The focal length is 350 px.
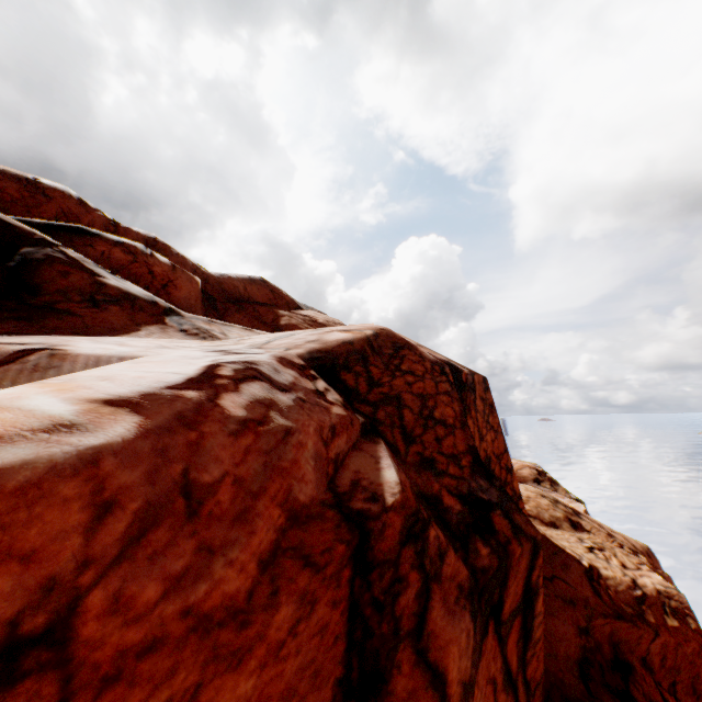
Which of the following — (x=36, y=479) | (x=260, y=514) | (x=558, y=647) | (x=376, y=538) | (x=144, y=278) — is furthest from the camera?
(x=144, y=278)

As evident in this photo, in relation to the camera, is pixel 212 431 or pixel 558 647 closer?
pixel 212 431

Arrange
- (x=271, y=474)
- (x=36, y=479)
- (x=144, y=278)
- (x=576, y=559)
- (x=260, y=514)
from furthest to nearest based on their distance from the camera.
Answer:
(x=144, y=278) → (x=576, y=559) → (x=271, y=474) → (x=260, y=514) → (x=36, y=479)

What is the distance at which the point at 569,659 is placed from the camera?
855 cm

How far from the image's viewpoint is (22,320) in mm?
7727

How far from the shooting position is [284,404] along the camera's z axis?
4602mm

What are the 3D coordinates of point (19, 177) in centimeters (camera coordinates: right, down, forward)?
(-1422, -745, 1505)

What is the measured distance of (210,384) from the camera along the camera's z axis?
3.97 meters

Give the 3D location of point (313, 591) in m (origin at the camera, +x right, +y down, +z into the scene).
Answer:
(-0.38, 2.40, 3.50)

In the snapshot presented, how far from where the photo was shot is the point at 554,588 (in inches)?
388

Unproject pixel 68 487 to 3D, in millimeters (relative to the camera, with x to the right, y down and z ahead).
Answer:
(-1729, 836, 2148)

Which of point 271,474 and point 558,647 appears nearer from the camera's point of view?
point 271,474

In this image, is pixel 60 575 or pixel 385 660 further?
pixel 385 660

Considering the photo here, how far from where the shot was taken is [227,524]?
312cm

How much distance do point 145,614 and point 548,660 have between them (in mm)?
10141

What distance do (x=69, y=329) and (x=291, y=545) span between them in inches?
301

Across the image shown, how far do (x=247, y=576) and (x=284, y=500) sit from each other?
79cm

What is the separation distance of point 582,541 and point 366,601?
1317cm

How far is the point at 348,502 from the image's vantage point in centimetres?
443

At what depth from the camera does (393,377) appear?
24.3 ft

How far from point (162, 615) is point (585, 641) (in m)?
11.3

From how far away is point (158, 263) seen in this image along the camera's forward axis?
14.9 meters

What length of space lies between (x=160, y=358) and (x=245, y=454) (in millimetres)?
3317
